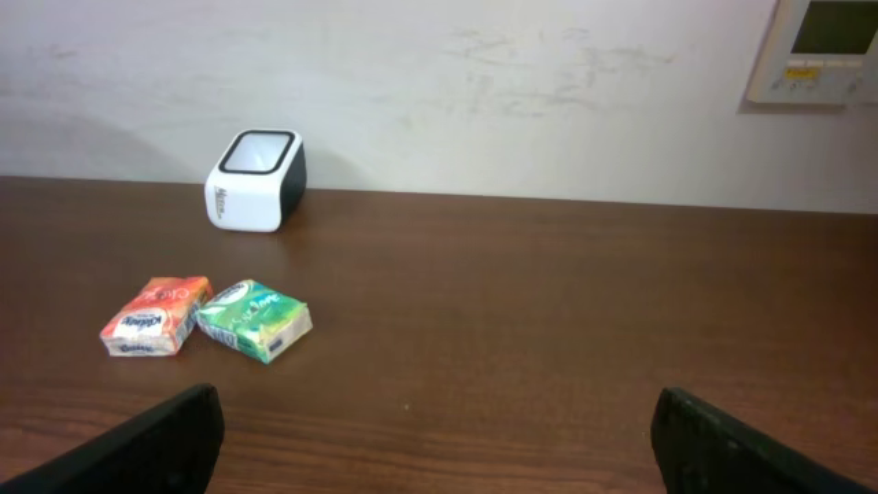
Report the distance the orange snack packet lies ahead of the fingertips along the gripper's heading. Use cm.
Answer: 20.2 centimeters.
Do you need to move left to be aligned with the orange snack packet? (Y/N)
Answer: Y.
